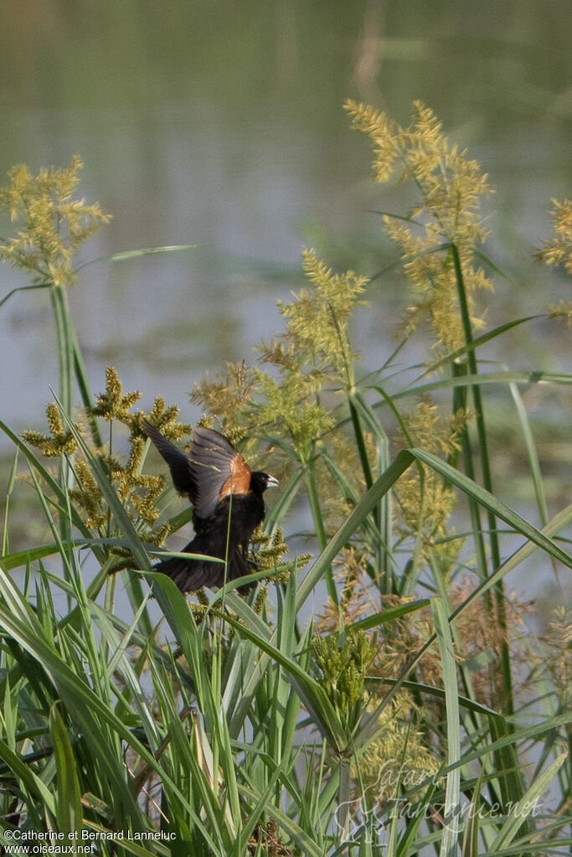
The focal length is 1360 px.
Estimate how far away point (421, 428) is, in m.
1.448
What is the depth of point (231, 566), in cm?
104.6
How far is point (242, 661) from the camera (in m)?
1.087
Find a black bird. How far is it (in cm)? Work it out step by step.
Position in the image: (213, 506)
Edges: (206, 429), (220, 585)
Size in the image = sqrt((220 - 206)^2 + (585 - 429)^2) = 157 px
Real size: about 12.0 cm
Distance = focal length * real size / size in the image = 1360 * 12.0 / 157 = 103.9 cm
